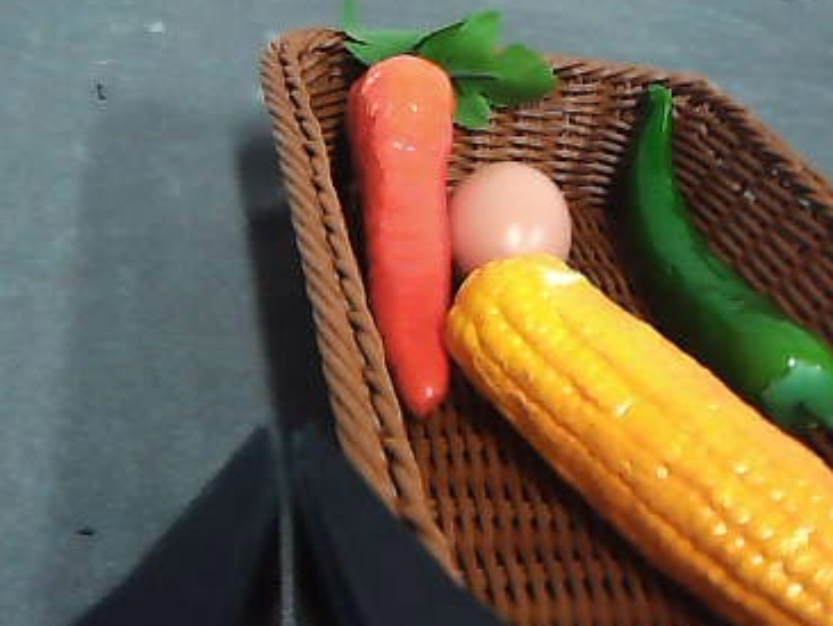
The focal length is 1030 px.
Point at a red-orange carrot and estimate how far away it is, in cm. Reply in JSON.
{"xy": [399, 103], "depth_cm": 35.8}
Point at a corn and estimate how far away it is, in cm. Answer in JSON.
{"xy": [704, 483], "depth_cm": 24.2}
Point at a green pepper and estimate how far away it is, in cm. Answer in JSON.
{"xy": [713, 313], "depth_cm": 33.1}
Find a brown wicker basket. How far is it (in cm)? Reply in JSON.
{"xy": [469, 488], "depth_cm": 28.6}
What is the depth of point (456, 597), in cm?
8.3
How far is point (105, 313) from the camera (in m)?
0.34
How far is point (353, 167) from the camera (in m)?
0.38
